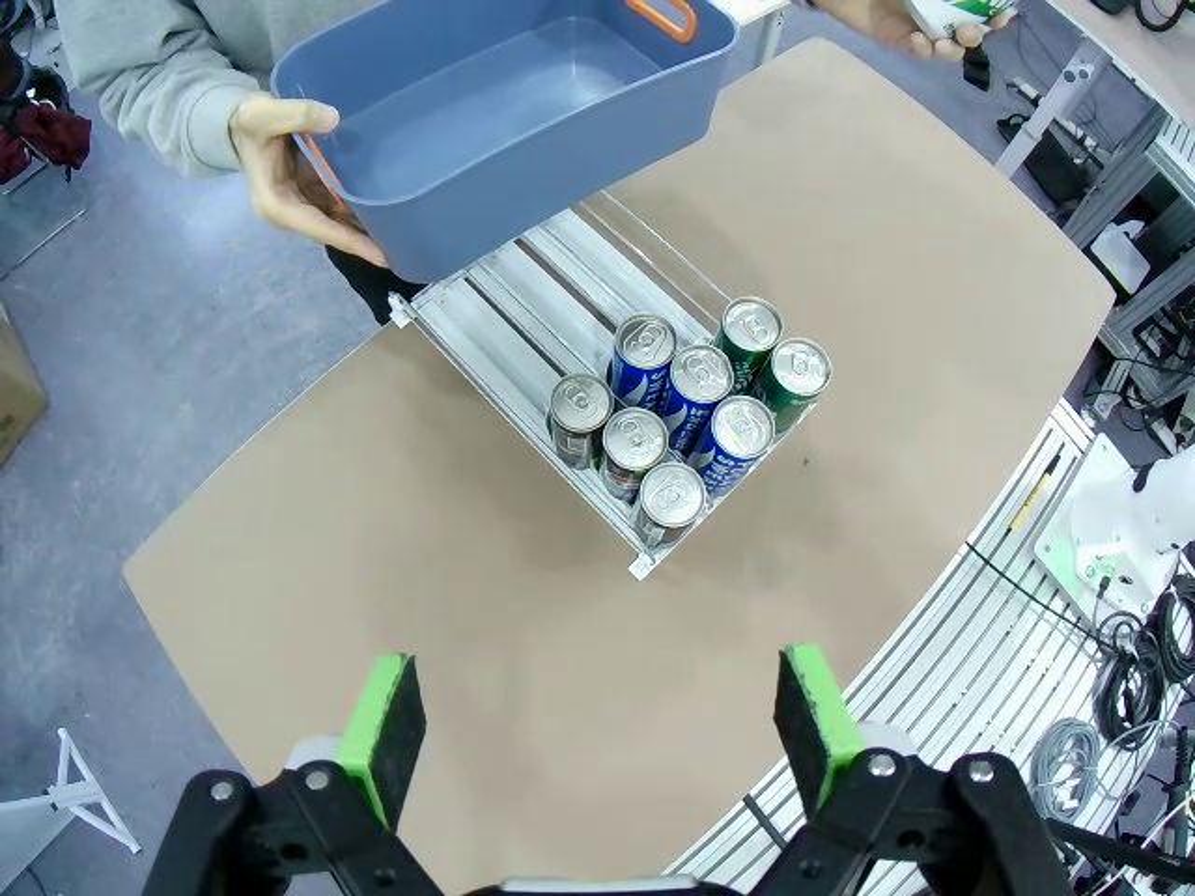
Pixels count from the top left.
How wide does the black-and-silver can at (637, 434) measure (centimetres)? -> 4.7 cm.
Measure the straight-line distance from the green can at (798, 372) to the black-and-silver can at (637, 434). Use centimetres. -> 14.2 cm.
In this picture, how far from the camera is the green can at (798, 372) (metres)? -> 0.533 m.
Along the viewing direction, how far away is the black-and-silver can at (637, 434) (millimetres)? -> 529 mm.
